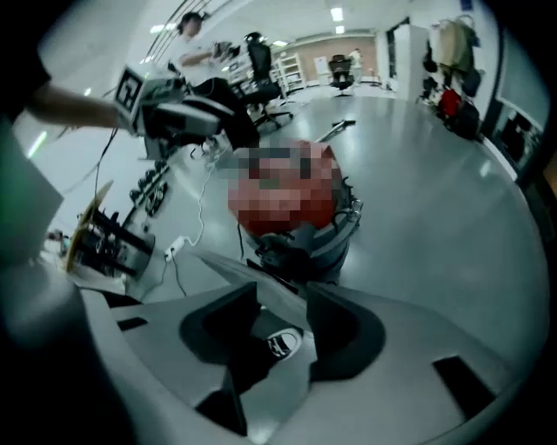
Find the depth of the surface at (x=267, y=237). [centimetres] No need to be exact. 18 centimetres.
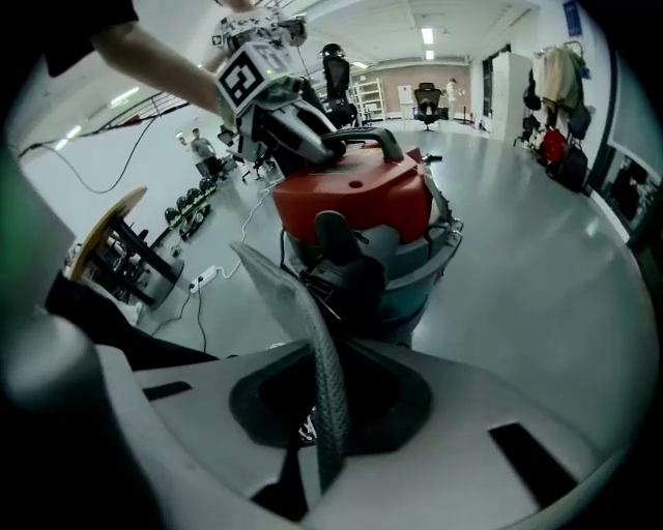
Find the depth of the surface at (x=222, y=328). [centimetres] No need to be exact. 60 centimetres.
